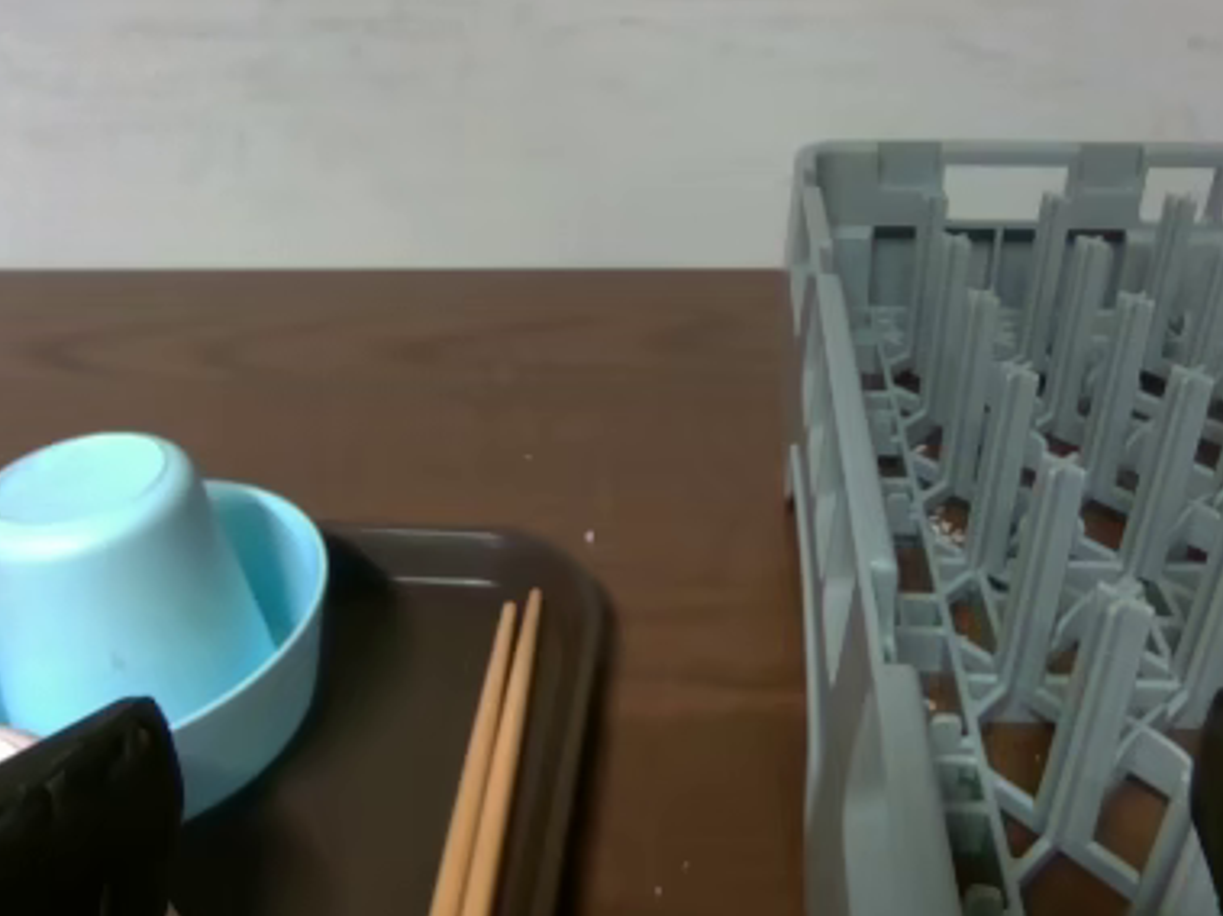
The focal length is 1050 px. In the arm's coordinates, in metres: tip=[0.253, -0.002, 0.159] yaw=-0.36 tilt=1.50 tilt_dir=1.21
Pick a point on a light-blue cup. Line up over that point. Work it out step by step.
Light-blue cup: pixel (124, 617)
Where the gripper would land: below the picture
Offset right in the picture ≈ -0.142 m
Offset up in the picture ≈ 0.139 m
Picture right, in the arm's axes = (cos(yaw), sin(yaw)) = (cos(-0.36), sin(-0.36)) = (0.936, -0.352)
Picture up, in the arm's axes = (-sin(yaw), cos(yaw)) = (0.352, 0.936)
Move = offset right * picture right + offset up * picture up = -0.142 * (0.936, -0.352) + 0.139 * (0.352, 0.936) = (-0.084, 0.180) m
New position = tip + move = (0.253, -0.002) + (-0.084, 0.180) = (0.169, 0.178) m
Distance to move = sqrt((-0.084)^2 + 0.180^2) = 0.199 m
Already lined up (within 0.02 m)? 0.199 >= 0.02, so no
